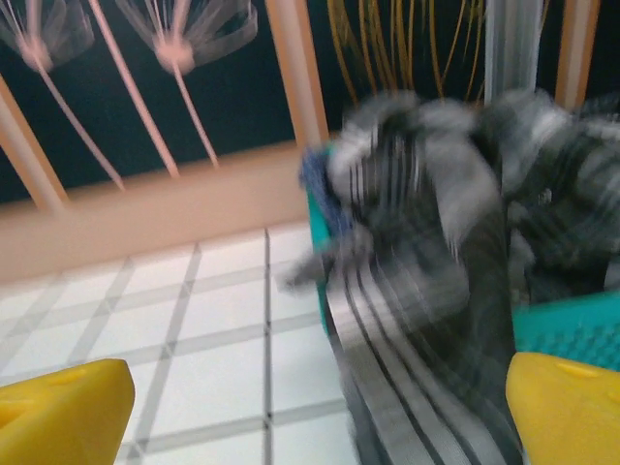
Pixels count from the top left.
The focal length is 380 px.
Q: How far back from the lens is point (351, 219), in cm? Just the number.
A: 31
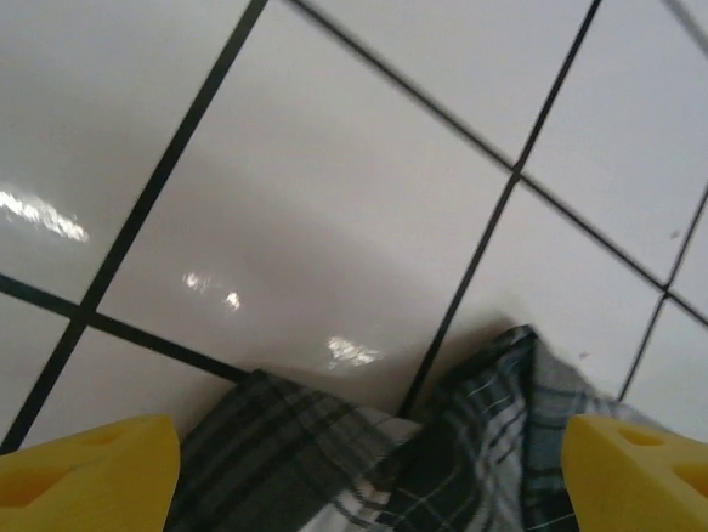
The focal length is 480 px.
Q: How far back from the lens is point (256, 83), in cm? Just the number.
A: 13
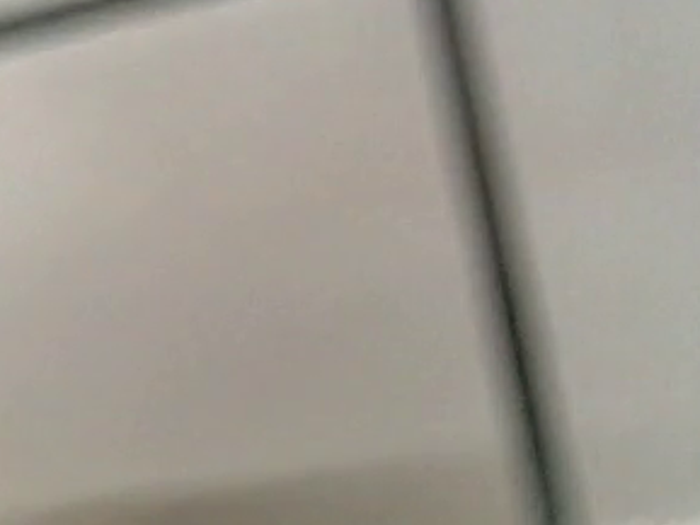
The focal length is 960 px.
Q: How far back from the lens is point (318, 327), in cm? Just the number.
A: 10
